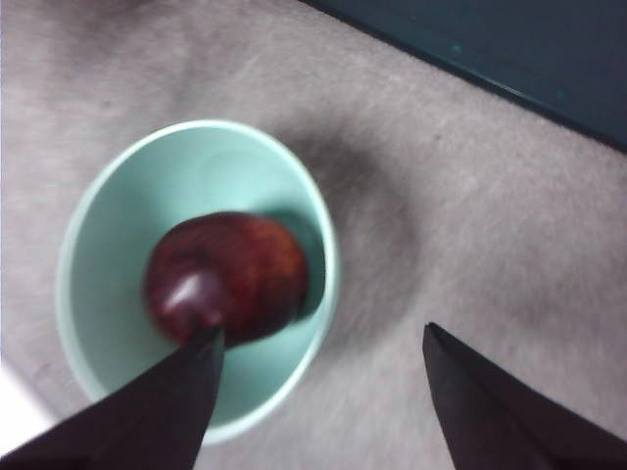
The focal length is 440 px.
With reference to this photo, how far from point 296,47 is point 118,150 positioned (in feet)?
0.39

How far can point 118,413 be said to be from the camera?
79 mm

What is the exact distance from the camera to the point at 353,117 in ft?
0.71

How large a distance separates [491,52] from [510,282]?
0.10 m

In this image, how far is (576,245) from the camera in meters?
0.18

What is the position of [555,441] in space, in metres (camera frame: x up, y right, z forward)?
(-0.032, 0.037, 0.069)

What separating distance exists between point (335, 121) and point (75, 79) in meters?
0.18

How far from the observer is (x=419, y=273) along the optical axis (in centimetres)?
19.6

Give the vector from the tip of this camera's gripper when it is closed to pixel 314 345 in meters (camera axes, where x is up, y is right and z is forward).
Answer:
(-0.009, -0.003, 0.028)

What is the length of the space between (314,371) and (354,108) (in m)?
0.13

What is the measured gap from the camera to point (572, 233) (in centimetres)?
18.0

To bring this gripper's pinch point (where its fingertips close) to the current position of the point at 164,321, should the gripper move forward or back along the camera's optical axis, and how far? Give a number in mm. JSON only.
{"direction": "forward", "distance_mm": 41}

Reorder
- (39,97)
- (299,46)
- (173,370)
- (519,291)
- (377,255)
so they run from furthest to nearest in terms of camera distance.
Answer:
(39,97), (299,46), (377,255), (519,291), (173,370)

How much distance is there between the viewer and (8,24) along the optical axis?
0.31m

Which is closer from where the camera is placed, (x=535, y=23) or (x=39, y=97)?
(x=535, y=23)

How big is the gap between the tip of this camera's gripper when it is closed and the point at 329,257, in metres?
0.04

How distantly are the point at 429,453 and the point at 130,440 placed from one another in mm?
145

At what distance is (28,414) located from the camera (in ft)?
0.82

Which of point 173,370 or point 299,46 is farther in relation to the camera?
point 299,46

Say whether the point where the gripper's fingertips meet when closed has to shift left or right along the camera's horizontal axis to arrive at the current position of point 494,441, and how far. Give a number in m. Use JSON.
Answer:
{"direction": "right", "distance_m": 0.031}

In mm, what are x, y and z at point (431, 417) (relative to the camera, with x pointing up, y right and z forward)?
(-77, 46, 186)

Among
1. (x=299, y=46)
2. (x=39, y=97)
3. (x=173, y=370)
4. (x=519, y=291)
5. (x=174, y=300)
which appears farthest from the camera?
(x=39, y=97)

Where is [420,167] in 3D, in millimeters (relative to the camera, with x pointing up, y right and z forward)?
(30, 46, 203)

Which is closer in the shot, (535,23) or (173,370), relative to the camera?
(173,370)

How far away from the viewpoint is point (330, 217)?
0.699ft

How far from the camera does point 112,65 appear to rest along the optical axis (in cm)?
27.2

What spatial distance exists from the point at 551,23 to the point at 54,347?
0.30 m
